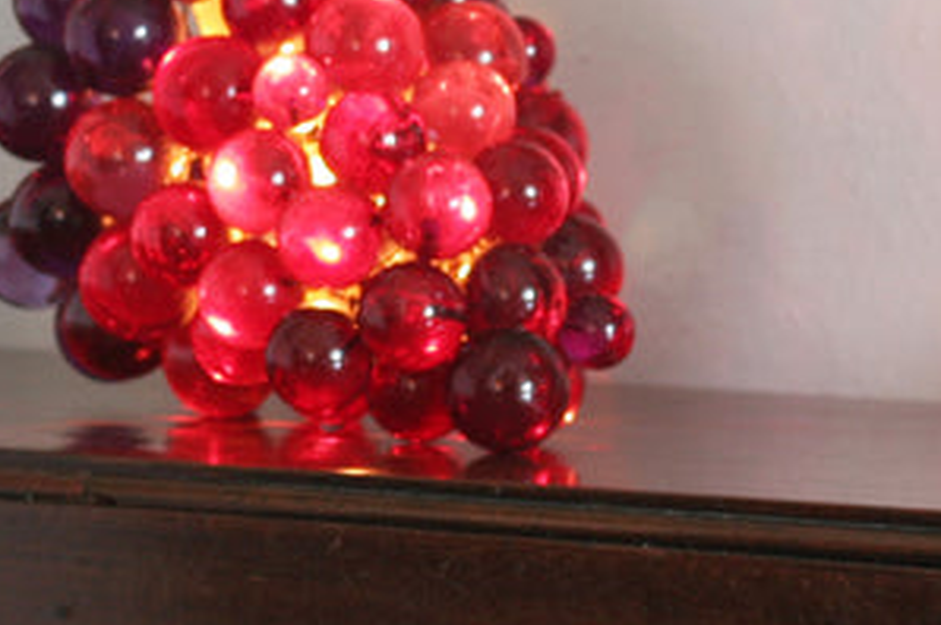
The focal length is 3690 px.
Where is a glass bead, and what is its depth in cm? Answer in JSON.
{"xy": [437, 206], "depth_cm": 117.2}
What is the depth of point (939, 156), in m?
1.400
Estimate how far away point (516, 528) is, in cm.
106.7
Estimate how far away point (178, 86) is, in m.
1.222
